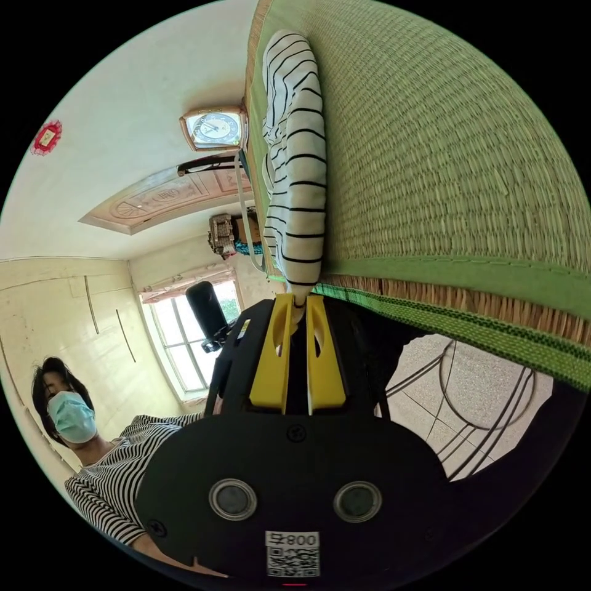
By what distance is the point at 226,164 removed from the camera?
101.2cm

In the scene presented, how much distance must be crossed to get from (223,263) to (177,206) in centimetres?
132.7

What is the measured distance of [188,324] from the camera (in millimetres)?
3041

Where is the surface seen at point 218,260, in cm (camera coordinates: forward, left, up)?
(280.4, 137.6, 71.9)

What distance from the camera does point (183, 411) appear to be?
3024 mm

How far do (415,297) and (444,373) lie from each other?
77.2cm

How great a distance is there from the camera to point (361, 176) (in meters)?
0.09

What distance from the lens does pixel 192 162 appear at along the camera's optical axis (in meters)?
0.88

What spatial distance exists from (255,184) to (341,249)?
870 millimetres

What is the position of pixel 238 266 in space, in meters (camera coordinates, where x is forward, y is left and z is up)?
(2.906, 1.032, 0.613)

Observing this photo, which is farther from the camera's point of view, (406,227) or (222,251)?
(222,251)

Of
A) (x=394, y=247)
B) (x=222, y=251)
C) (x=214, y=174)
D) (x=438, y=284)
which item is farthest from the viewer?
(x=222, y=251)

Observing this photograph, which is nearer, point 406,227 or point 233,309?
point 406,227

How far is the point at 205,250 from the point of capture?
2715 mm

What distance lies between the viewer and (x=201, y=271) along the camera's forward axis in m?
2.70

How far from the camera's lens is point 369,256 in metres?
0.11

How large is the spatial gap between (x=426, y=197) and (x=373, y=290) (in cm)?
6.6

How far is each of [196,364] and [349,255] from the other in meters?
4.11

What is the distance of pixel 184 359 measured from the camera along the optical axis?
3185mm

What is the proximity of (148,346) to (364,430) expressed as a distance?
408.2 centimetres

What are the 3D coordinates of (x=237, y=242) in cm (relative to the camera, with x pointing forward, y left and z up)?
(223.6, 82.0, 80.8)

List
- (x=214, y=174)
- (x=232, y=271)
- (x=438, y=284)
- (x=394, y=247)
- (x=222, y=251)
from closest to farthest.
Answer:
1. (x=438, y=284)
2. (x=394, y=247)
3. (x=214, y=174)
4. (x=222, y=251)
5. (x=232, y=271)
